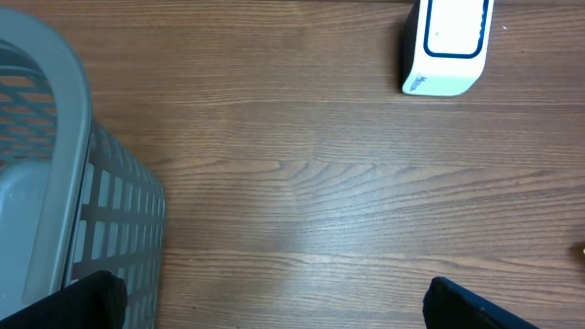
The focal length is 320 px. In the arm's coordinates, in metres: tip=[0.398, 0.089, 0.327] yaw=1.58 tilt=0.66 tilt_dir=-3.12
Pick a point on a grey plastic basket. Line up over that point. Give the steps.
Grey plastic basket: pixel (62, 206)
Going straight down, the gripper lands at: (272, 254)
Error right in the picture ≈ -0.101 m
Error up in the picture ≈ 0.030 m
Picture right, in the arm's axes = (cos(yaw), sin(yaw)) = (cos(1.58), sin(1.58)) = (-0.009, 1.000)
Picture up, in the arm's axes = (-sin(yaw), cos(yaw)) = (-1.000, -0.009)
Move = error right · picture right + error up · picture up = -0.101 · (-0.009, 1.000) + 0.030 · (-1.000, -0.009) = (-0.029, -0.101) m
New position = tip + move = (0.398, 0.089) + (-0.029, -0.101) = (0.369, -0.012) m
Length of the move = √((-0.029)² + (-0.101)²) = 0.105 m
Lined up already (within 0.02 m)? 0.105 ≥ 0.02, so no
